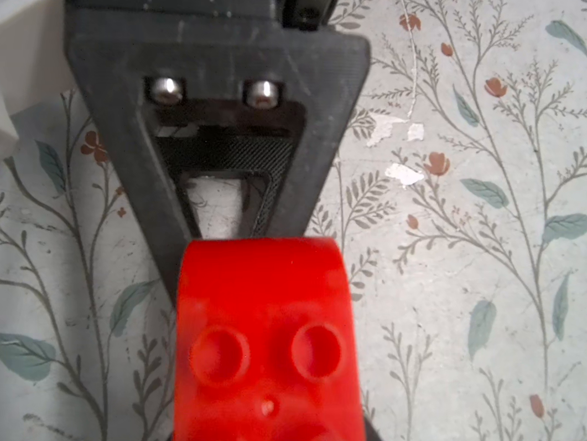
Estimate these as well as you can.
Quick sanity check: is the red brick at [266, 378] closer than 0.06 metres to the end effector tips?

Yes

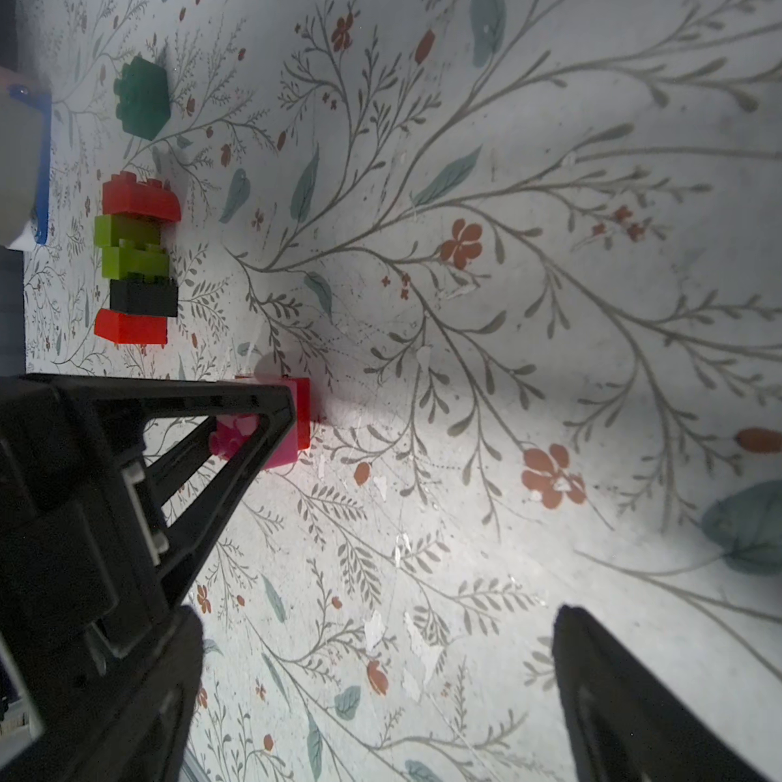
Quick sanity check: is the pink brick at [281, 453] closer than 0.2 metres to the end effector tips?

Yes

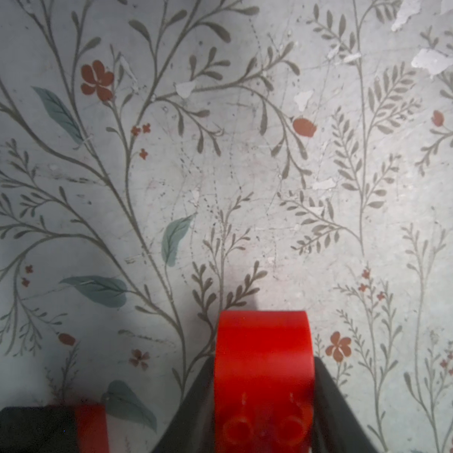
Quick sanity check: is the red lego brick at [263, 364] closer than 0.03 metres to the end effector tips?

Yes

